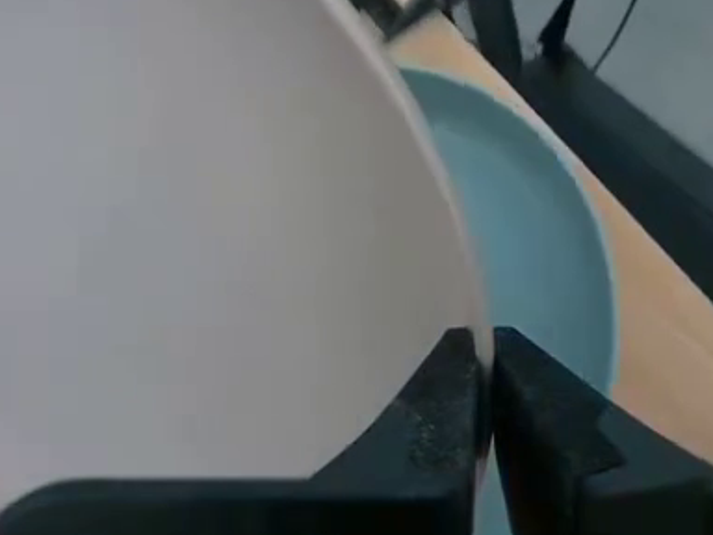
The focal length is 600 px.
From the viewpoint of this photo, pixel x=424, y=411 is 7.3 centimetres away.
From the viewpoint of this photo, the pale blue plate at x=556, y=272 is 20.8 centimetres away.
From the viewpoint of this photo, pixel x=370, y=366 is 12.6 centimetres away.
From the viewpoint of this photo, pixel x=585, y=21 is 145.9 centimetres away.
